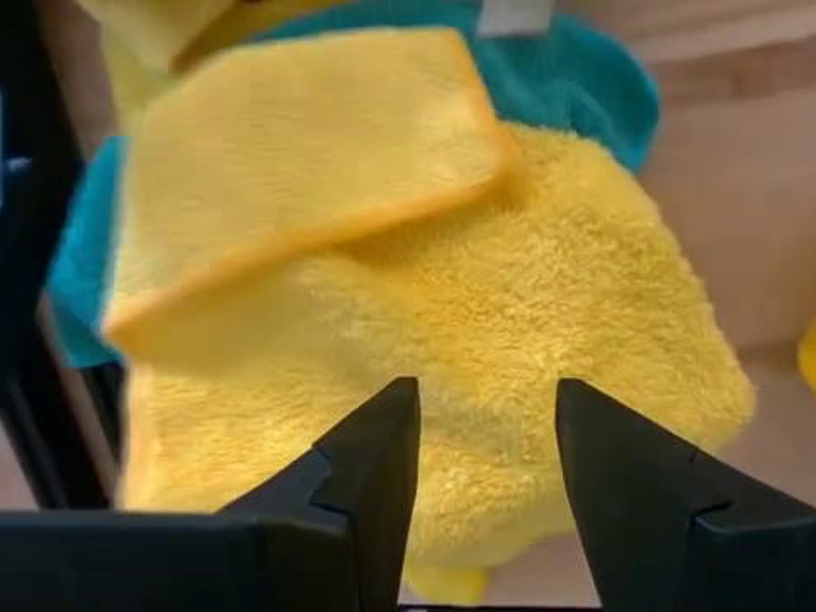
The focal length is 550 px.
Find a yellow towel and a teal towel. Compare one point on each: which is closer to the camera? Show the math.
Yellow towel: at (378, 237), depth ≈ 13.2 cm
Teal towel: at (566, 82), depth ≈ 16.3 cm
Compare the depths: 13.2 < 16.3
Closer to the camera: yellow towel
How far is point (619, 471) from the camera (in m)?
0.07
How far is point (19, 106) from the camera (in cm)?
20.1
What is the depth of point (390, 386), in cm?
10.0
